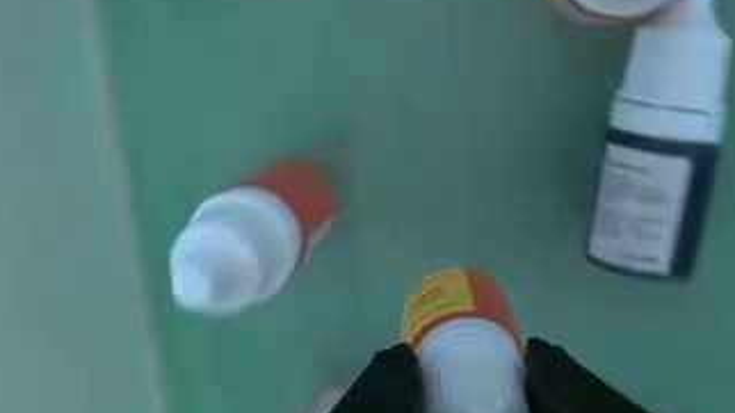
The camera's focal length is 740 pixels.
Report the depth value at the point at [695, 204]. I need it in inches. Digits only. 4.6
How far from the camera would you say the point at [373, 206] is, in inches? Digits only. 5.9
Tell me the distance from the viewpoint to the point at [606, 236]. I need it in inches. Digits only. 4.8
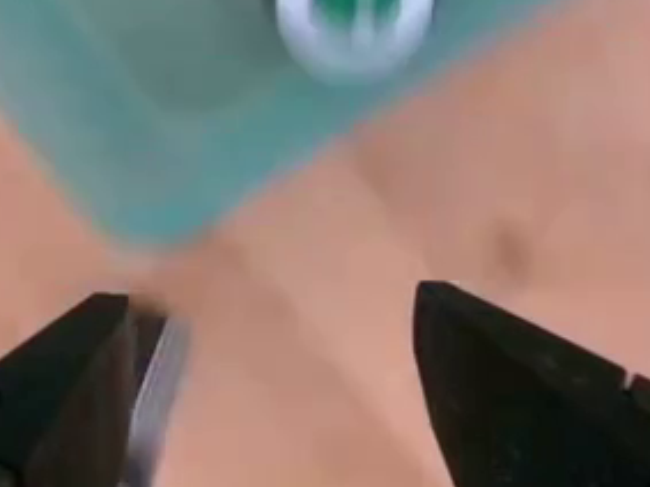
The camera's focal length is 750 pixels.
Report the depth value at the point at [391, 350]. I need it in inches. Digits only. 10.4
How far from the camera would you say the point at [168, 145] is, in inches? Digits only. 9.1
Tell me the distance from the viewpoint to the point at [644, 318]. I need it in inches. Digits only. 10.2
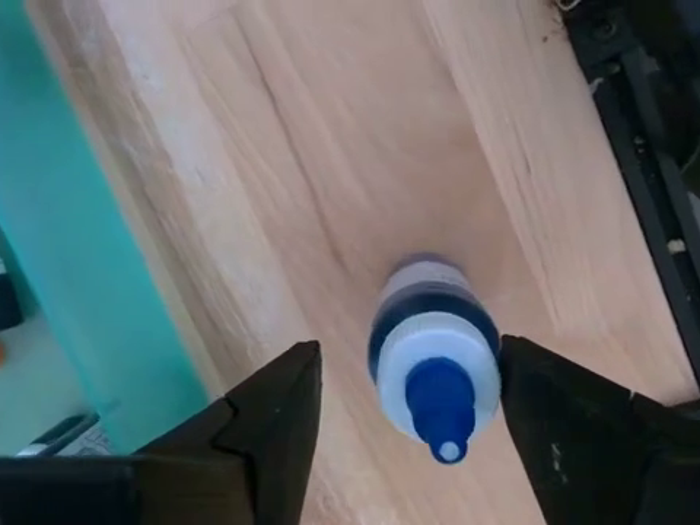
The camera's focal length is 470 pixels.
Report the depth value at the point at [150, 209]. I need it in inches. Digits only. 8.2
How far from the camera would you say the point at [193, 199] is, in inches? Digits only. 8.0
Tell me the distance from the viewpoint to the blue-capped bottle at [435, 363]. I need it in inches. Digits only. 4.0
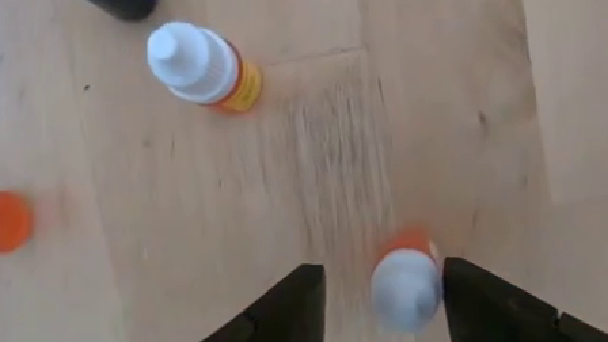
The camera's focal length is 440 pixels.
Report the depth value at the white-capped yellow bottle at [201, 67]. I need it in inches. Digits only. 3.9
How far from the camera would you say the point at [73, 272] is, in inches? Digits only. 5.8
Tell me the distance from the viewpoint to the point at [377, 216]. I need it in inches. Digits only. 5.2
